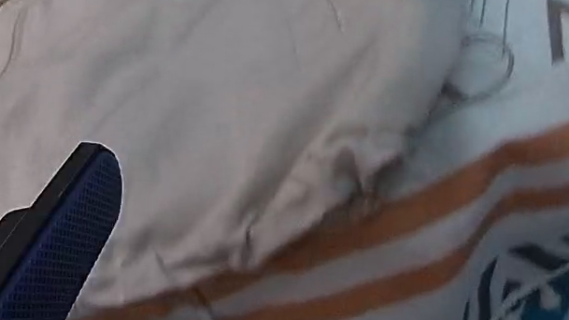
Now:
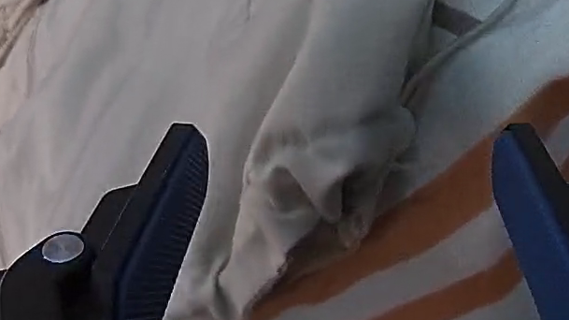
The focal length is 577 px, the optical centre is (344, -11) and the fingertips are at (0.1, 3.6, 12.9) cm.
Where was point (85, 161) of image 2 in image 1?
[104, 131]
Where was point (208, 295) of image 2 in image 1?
[238, 240]
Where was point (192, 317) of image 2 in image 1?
[209, 260]
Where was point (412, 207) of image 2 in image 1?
[396, 205]
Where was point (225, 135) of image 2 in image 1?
[279, 130]
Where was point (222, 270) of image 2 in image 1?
[254, 223]
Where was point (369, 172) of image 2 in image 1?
[395, 167]
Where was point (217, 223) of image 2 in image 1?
[258, 186]
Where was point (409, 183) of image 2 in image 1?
[401, 188]
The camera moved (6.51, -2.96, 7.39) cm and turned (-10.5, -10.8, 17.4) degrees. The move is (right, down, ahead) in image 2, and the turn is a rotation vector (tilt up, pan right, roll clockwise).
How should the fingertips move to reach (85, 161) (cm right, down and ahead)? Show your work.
Same point in image 1: (104, 131)
Lens distortion: large, but it mostly cancels out here
With the camera's turn undone = (104, 131) rotated by (10.5, 10.8, -17.4) degrees = (261, 63)
Parallax in x = 261 − 85 = 176 px
Pixels from centre = 261 − 344 = -83 px
Depth = (focal length × move right − pixels from centre × move ahead) ÷ parallax = (577 × 6.51 − (-83) × 7.39) ÷ 176 = (3756.27 − (-613.37)) ÷ 176 = 4369.64 ÷ 176 = 24.8 cm
Right of the camera ≈ -12.5 cm
Down from the camera ≈ 8.3 cm
From the fingertips = (right, down, depth) − fingertips = (-12.5, 8.3, 24.8) − (0.1, 3.6, 12.9) = (-12.6, 4.7, 11.9) cm
Between the fingers? no
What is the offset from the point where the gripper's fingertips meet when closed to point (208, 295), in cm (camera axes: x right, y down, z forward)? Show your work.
Same point in image 1: (238, 240)
Lens distortion: large, but it mostly cancels out here
With the camera's turn undone = (238, 240) rotated by (10.5, 10.8, -17.4) degrees = (409, 125)
Parallax in x = 409 − 208 = 201 px
Pixels from centre = 409 − 344 = 65 px
Depth = (focal length × move right − pixels from centre × move ahead) ÷ parallax = (577 × 6.51 − 65 × 7.39) ÷ 201 = (3756.27 − 480.35) ÷ 201 = 3275.92 ÷ 201 = 16.3 cm
Right of the camera ≈ -4.4 cm
Down from the camera ≈ 9.8 cm
From the fingertips = (right, down, depth) − fingertips = (-4.4, 9.8, 16.3) − (0.1, 3.6, 12.9) = (-4.5, 6.2, 3.4) cm
Between the fingers? no
